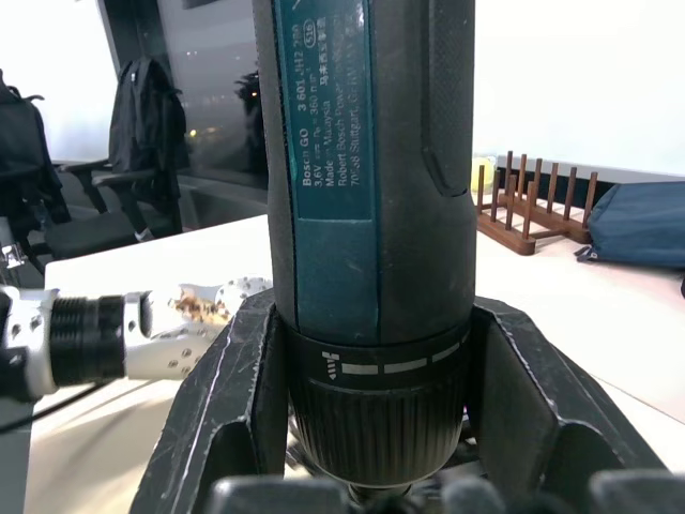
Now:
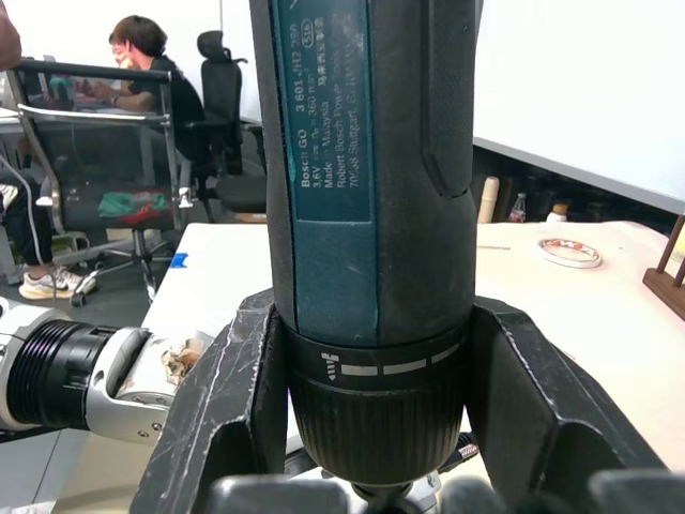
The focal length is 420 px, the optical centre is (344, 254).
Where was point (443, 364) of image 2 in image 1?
on the gripper
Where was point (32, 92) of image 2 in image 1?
out of view
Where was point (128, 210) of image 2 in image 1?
out of view
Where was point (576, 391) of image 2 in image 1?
on the gripper
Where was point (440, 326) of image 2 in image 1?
on the gripper
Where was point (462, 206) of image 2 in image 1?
on the gripper
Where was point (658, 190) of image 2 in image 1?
hidden
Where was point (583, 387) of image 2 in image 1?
on the gripper
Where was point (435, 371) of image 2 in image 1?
on the gripper
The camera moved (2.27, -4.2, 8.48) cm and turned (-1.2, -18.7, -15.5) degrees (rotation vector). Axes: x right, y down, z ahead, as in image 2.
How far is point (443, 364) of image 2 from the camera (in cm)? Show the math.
Same point in image 1: it moves with the camera, so can't triangulate
Depth by eye: about 7.5 cm
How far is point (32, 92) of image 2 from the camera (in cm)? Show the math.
Same point in image 1: out of view, so can't triangulate
Depth by eye: about 124.1 cm
